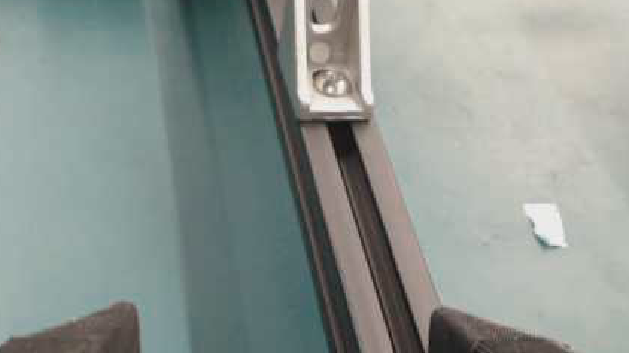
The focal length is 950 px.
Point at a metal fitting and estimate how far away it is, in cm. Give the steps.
Position in the image: (334, 37)
Edges: (280, 40), (368, 40)
Span in the image = 368 - 280 = 88 px
Actual span ≈ 2.2 cm
Depth = focal length × actual span / span in the image = 950 × 2.2 / 88 = 23.8 cm
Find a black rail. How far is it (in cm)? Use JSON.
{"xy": [358, 279], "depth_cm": 19.5}
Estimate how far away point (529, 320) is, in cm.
24.6
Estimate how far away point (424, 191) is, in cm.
27.7
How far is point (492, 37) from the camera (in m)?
0.340
